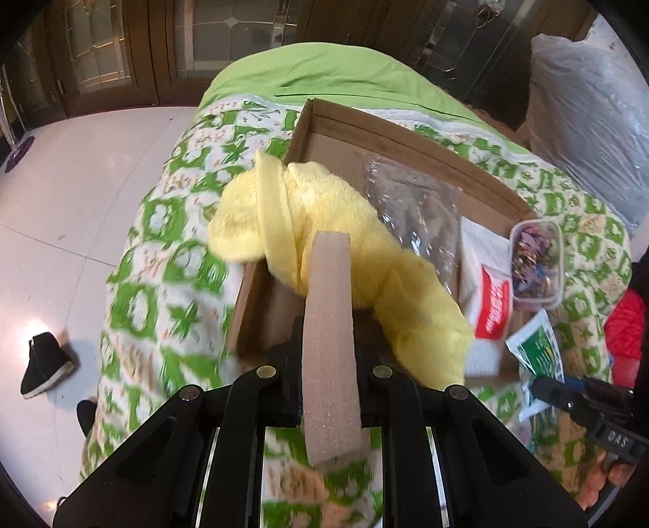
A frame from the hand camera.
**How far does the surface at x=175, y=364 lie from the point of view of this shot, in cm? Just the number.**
12.4

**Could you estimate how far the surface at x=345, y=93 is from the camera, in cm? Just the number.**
24.4

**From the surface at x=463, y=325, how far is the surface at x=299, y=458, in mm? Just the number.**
133

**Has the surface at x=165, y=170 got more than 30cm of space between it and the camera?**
Nope.

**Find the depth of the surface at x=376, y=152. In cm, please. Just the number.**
22.0

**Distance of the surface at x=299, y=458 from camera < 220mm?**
Yep.

